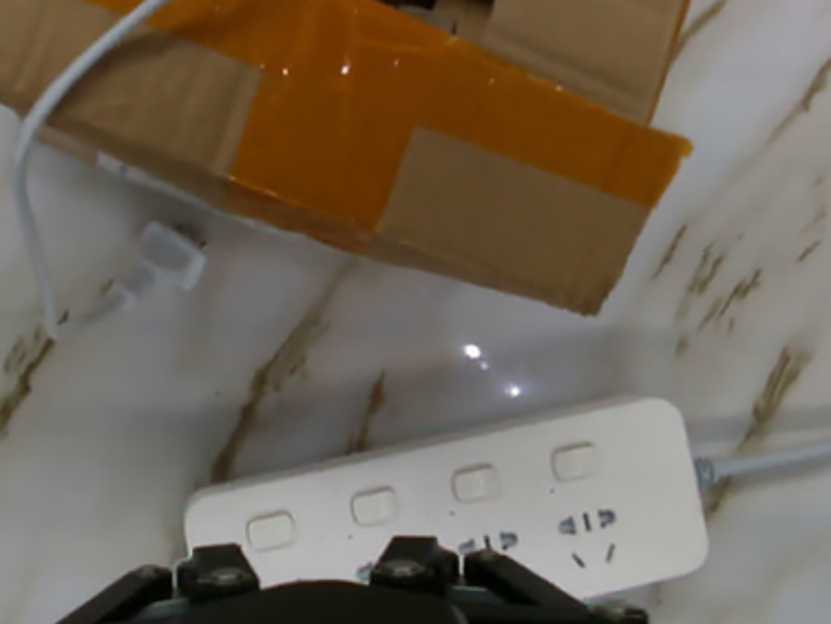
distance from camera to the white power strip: 0.408 meters
